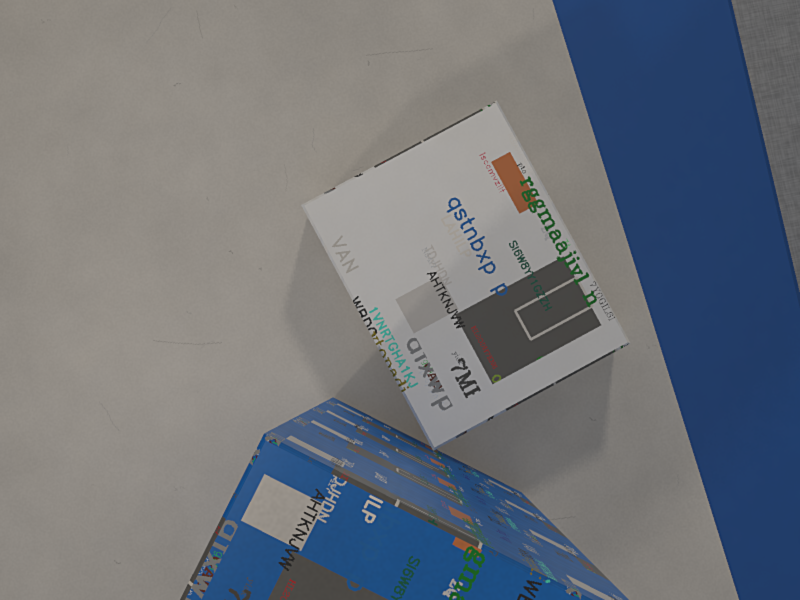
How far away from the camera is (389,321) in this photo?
34.5 cm

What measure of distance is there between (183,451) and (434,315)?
98mm

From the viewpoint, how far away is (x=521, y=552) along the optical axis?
18.8cm

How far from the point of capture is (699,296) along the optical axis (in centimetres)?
37.2

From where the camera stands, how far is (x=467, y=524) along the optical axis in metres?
0.190

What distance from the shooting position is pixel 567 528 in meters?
0.367

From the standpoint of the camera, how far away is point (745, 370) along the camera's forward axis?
1.217 ft

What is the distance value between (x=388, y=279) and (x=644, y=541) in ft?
0.406

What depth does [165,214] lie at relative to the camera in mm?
373

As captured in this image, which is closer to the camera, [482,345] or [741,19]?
[482,345]

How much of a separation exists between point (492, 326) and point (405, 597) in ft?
0.590

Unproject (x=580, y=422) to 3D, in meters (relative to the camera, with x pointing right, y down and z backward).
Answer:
(0.061, 0.041, -0.370)

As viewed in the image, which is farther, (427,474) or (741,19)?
(741,19)

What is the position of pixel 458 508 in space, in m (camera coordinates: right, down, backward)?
(0.011, 0.040, -0.209)

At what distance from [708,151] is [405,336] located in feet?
0.408

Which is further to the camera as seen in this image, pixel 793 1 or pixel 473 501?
pixel 793 1

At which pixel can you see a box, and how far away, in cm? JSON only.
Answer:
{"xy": [465, 275], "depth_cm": 34.6}

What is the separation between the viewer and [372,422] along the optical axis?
34.0 cm
